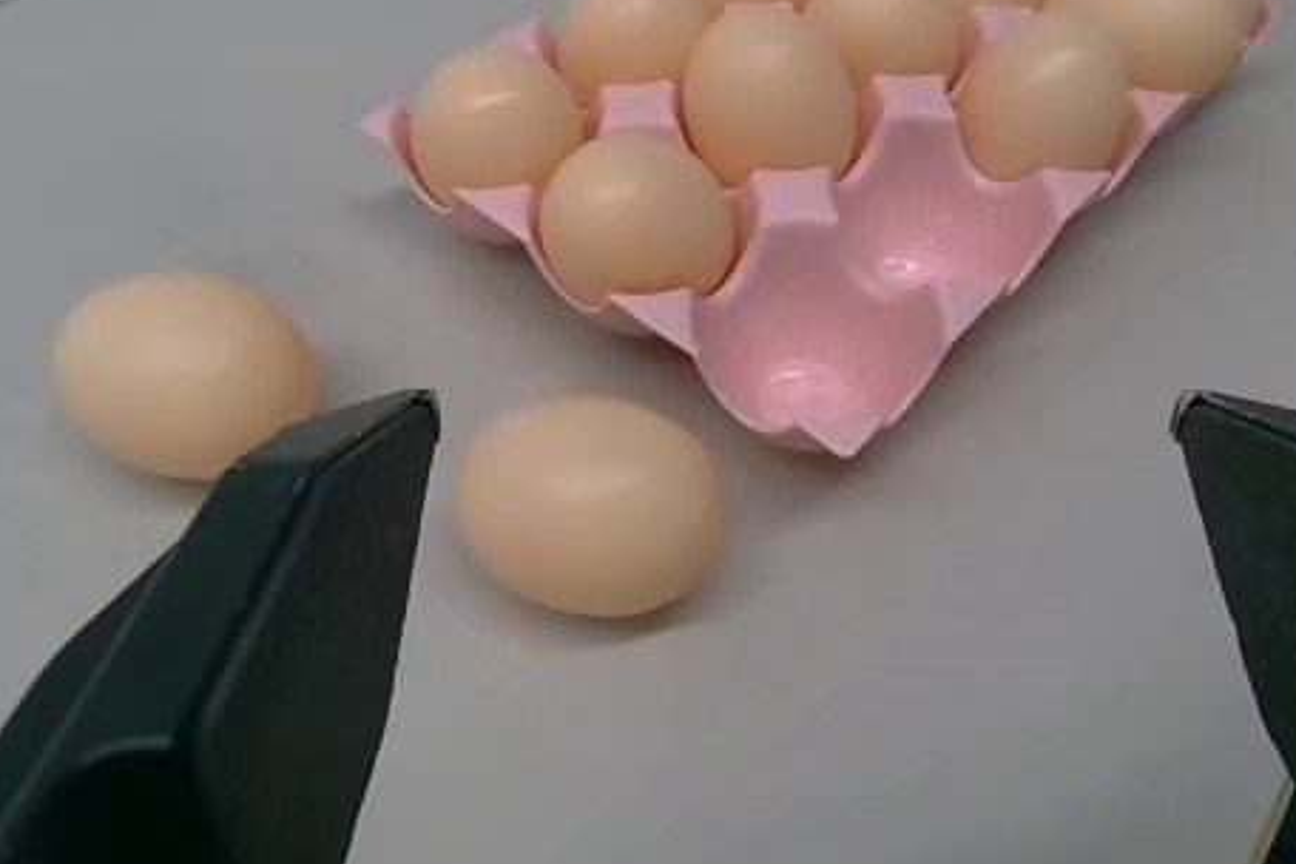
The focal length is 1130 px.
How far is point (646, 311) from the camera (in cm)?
21.1
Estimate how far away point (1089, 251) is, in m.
0.279
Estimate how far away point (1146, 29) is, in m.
0.264
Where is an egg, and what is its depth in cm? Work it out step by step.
Location: (180, 370)
Edges: (83, 432), (270, 307)
Size in pixels = sqrt((270 - 83)^2 + (432 - 307)^2) = 225 px
Actual size: about 3.8 cm
Distance from the camera = focal length * actual size / size in pixels = 1130 * 3.8 / 225 = 19.1 cm
